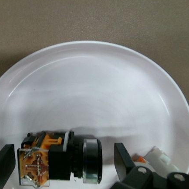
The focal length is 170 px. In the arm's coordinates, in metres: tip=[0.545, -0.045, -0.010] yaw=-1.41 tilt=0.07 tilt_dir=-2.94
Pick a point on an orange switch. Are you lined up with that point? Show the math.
Orange switch: at (52, 159)
Spot straight below the gripper: (64, 146)
Error right in the image ≈ -0.008 m
Error up in the image ≈ 0.009 m (measured parallel to the ground, though from here the point appears below the landing spot)
Image right, in the arm's axes = (cos(yaw), sin(yaw)) = (cos(-1.41), sin(-1.41)) = (0.160, -0.987)
Image up, in the arm's axes = (-sin(yaw), cos(yaw)) = (0.987, 0.160)
Move = error right * image right + error up * image up = -0.008 * (0.160, -0.987) + 0.009 * (0.987, 0.160) = (0.008, 0.009) m
Target = tip + move = (0.545, -0.045) + (0.008, 0.009) = (0.553, -0.036) m
Length of the move = sqrt(0.008^2 + 0.009^2) = 0.012 m
Lined up (within 0.02 m)? 0.012 < 0.02, so yes
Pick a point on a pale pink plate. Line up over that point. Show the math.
Pale pink plate: at (88, 88)
Spot straight below the gripper: (64, 146)
Error right in the image ≈ 0.023 m
Error up in the image ≈ 0.058 m
Image right, in the arm's axes = (cos(yaw), sin(yaw)) = (cos(-1.41), sin(-1.41)) = (0.160, -0.987)
Image up, in the arm's axes = (-sin(yaw), cos(yaw)) = (0.987, 0.160)
Move = error right * image right + error up * image up = 0.023 * (0.160, -0.987) + 0.058 * (0.987, 0.160) = (0.061, -0.013) m
Target = tip + move = (0.545, -0.045) + (0.061, -0.013) = (0.606, -0.058) m
Length of the move = sqrt(0.061^2 + (-0.013)^2) = 0.062 m
Lined up already (within 0.02 m)? 0.062 >= 0.02, so no
